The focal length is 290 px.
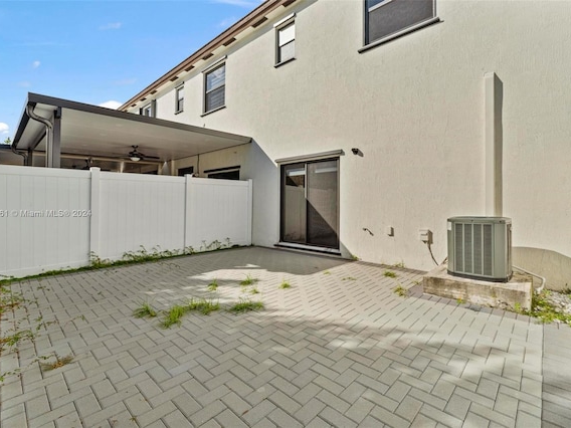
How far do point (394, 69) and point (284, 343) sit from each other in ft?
18.1

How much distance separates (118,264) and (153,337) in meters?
3.71

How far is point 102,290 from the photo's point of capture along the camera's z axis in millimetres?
4143

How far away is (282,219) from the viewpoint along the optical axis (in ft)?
25.8

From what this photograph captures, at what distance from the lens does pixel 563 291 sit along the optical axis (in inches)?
158

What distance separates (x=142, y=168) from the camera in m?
14.3

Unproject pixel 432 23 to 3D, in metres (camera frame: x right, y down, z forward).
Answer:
(2.67, -3.45, 5.20)

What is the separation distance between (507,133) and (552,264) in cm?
205

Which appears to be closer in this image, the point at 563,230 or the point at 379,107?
the point at 563,230

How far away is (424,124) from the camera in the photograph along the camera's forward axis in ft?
17.3

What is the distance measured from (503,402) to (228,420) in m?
1.72

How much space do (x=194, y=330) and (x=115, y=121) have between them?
5.57 metres

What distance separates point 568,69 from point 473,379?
4524 mm

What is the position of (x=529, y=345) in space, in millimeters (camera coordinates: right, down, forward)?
(2195, 1181, 2584)

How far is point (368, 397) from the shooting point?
1.86m

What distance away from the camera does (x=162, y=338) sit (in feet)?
8.87

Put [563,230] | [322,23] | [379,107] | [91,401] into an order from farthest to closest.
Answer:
[322,23]
[379,107]
[563,230]
[91,401]

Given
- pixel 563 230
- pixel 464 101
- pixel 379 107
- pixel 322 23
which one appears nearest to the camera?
pixel 563 230

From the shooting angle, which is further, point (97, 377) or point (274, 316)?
point (274, 316)

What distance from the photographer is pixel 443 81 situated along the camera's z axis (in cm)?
505

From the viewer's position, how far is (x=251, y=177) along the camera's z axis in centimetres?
862

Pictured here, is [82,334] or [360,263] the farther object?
[360,263]

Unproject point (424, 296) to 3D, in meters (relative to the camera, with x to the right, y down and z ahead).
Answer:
(1.89, 1.13, 3.90)
